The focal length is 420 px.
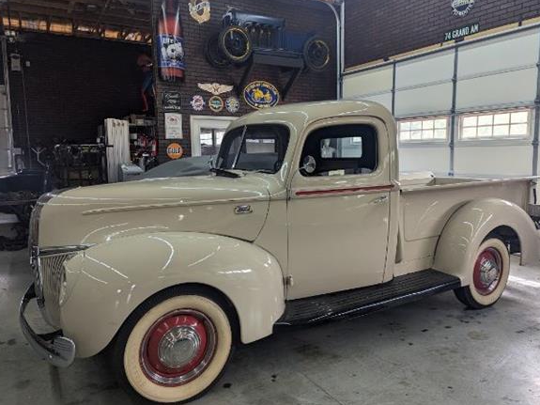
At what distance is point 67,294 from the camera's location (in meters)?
2.06

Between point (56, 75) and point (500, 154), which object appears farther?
point (56, 75)

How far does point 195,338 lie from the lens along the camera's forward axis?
2286 millimetres

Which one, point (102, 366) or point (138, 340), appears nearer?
point (138, 340)

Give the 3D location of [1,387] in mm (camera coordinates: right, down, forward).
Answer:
(-1577, 1087, 2479)

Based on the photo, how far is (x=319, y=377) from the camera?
254cm

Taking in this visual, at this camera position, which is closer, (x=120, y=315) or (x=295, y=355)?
(x=120, y=315)

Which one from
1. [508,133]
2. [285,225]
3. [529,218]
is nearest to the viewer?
[285,225]

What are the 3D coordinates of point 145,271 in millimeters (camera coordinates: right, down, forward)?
(-623, 343, 2098)

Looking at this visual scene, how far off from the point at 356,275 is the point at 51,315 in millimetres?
1925

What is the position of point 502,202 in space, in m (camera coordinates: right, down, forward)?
(1.99, 0.00, 3.53)

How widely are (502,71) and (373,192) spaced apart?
4036 mm

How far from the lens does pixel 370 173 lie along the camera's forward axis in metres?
2.90

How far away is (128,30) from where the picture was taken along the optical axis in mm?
11237

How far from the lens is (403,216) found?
316cm

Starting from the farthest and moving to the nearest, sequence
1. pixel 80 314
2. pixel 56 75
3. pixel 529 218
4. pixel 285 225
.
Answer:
pixel 56 75 > pixel 529 218 > pixel 285 225 > pixel 80 314

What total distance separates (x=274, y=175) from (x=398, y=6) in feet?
19.1

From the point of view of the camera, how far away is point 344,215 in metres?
2.81

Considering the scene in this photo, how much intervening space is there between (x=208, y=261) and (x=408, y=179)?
8.36 feet

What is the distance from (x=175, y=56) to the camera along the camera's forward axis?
22.2 ft

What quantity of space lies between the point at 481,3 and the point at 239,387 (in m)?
6.09

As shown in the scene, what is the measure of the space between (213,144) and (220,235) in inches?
198

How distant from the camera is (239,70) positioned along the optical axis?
7504 millimetres
